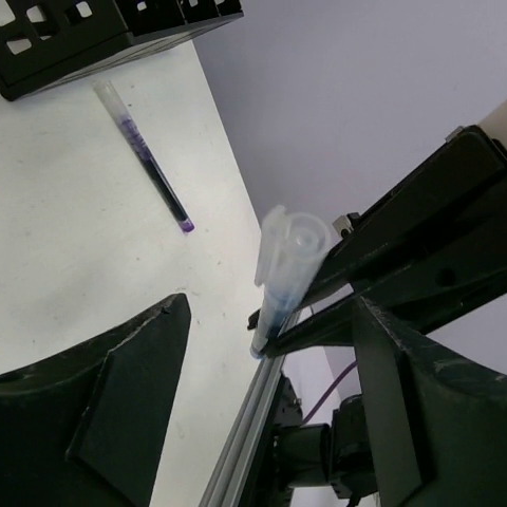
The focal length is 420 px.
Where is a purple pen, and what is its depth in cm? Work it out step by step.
Pixel: (149, 158)
Opposite edges: (99, 80), (189, 230)
Size in the image = √((189 - 99)² + (230 - 80)²) = 175 px
Real size ≈ 14.2 cm
Depth = focal length · real size / size in the image = 420 · 14.2 / 175 = 34.1 cm
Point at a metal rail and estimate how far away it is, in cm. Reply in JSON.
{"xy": [235, 454], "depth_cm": 38.1}
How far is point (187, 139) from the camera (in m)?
0.431
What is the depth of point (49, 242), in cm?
24.1
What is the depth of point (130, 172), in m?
0.328
